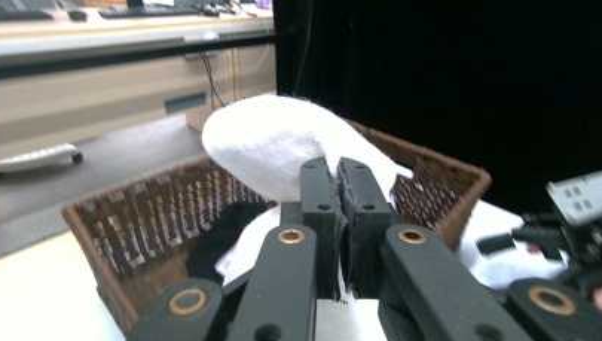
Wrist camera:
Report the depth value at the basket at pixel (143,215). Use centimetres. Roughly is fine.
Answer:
The camera is 37 cm from the basket at pixel (143,215).
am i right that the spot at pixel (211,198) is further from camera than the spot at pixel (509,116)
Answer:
No
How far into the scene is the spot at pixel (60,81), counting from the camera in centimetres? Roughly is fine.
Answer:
It's 118 cm away.
